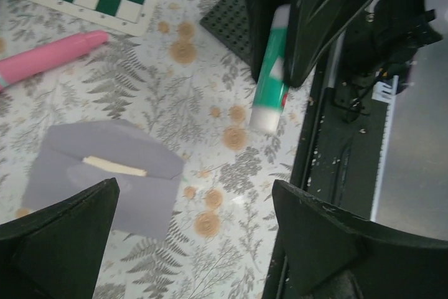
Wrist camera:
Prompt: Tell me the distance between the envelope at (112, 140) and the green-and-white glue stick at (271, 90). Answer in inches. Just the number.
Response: 12.6

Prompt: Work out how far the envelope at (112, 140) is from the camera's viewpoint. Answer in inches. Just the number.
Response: 16.7

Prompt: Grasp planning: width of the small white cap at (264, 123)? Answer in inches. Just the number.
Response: 0.7

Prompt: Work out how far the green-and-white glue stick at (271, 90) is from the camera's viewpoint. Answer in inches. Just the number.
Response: 6.2

